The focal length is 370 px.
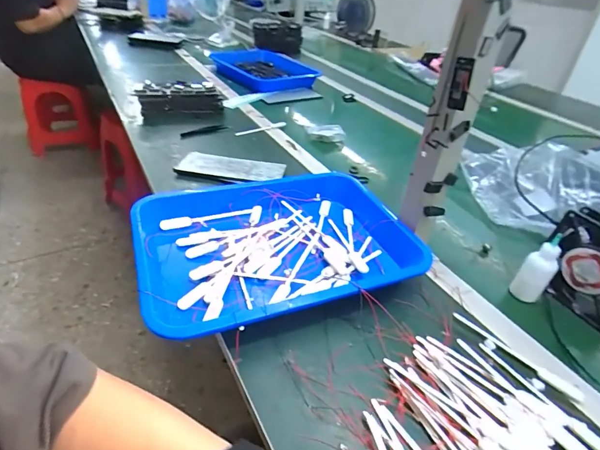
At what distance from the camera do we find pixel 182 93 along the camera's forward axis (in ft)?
2.934

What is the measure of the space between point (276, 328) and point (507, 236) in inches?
17.12

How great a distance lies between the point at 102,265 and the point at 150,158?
0.889 metres

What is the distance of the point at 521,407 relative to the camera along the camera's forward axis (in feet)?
1.209

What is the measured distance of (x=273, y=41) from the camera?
4.979 feet

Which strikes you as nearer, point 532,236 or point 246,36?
point 532,236

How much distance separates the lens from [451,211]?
66.8 cm

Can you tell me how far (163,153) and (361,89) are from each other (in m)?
0.747

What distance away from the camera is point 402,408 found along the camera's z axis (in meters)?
0.360

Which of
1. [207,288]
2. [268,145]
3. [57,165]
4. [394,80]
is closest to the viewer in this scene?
[207,288]

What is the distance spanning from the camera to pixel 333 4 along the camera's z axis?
83.50 inches

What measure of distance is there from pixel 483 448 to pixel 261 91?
101.7cm

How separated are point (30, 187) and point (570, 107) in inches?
90.32

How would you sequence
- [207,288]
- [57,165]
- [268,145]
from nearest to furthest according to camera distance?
[207,288] → [268,145] → [57,165]

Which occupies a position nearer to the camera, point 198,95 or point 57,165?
point 198,95

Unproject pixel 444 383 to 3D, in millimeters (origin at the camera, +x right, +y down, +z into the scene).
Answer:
(150, 165, 382)

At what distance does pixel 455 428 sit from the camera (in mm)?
340

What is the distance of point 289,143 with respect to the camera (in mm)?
840

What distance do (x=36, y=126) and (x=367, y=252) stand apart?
220.6 centimetres

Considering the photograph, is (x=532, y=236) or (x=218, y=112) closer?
(x=532, y=236)

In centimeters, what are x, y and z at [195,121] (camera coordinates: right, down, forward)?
(-25.1, -24.9, 87.5)

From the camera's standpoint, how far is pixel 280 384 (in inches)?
14.78

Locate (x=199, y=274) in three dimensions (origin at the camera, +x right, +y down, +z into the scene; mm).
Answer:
(-126, 63, 460)
